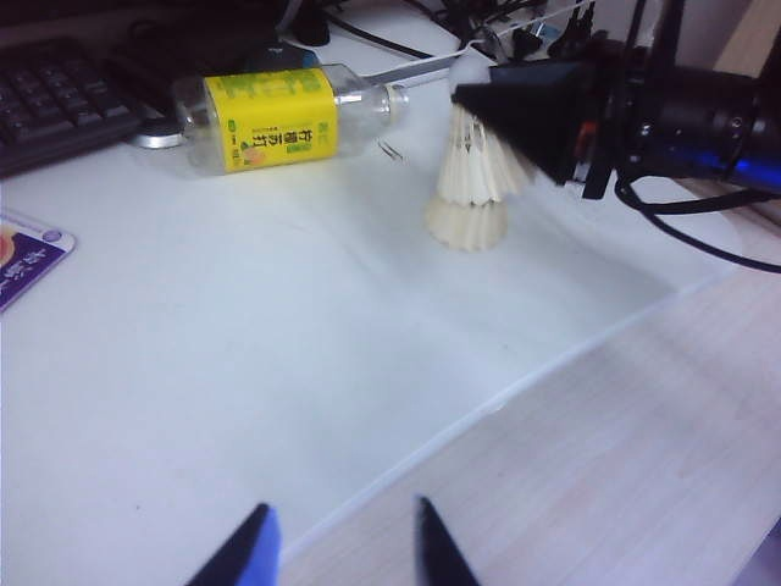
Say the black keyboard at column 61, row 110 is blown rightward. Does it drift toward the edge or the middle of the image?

the middle

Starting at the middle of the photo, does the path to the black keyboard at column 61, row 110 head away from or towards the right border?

away from

